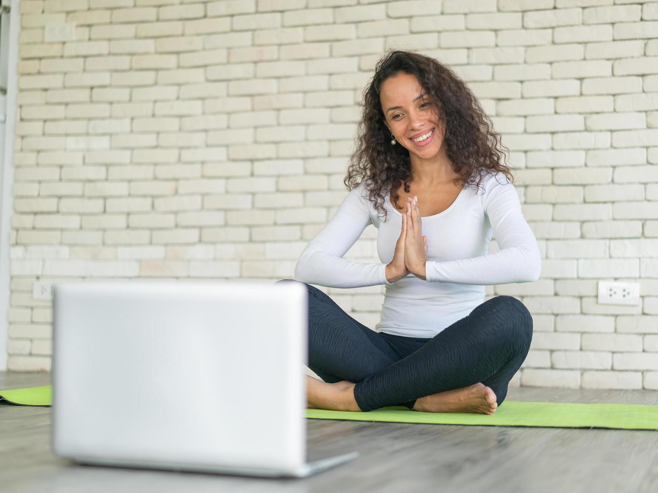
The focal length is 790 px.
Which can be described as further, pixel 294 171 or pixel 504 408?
pixel 294 171

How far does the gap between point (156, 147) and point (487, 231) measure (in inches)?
80.9

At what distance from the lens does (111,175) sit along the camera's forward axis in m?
3.97

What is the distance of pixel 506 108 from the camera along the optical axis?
3.49 metres

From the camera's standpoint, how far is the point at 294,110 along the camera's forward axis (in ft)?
12.3

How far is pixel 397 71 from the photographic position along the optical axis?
2.53 metres

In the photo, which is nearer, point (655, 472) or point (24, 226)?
point (655, 472)

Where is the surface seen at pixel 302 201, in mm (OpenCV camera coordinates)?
(-123, -209, 3702)

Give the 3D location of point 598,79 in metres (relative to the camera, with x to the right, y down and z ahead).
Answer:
(1.17, -0.73, 3.40)

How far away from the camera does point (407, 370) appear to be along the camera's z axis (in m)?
2.04

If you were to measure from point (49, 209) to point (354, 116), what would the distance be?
5.36 ft

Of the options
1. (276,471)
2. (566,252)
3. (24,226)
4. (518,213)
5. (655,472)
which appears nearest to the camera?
(276,471)

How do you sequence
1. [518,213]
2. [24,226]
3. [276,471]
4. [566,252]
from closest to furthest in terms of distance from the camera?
[276,471], [518,213], [566,252], [24,226]

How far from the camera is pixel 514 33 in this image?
3.49 meters

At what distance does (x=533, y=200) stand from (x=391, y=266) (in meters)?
1.41

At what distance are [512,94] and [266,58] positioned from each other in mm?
1188

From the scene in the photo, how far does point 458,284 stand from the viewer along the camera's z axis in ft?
7.68

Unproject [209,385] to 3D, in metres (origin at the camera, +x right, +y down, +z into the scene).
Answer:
(-0.17, 0.20, 1.14)

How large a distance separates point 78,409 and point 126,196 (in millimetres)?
2839

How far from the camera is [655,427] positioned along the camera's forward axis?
1.93 m

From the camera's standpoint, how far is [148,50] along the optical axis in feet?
13.0

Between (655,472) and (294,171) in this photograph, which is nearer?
(655,472)

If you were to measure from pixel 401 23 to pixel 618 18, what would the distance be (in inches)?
37.4
